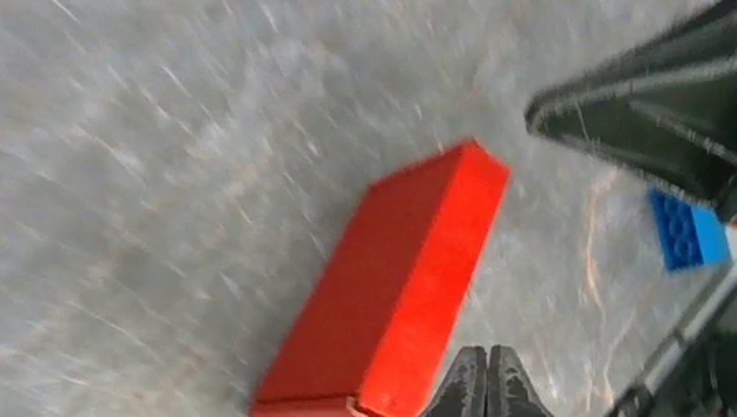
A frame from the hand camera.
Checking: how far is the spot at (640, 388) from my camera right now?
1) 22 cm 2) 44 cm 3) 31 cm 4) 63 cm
2
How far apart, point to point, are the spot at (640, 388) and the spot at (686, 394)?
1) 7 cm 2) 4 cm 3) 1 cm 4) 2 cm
2
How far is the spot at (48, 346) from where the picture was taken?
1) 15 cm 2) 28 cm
2
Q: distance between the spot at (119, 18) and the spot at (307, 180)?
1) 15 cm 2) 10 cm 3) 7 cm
2
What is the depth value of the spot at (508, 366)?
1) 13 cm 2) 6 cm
1
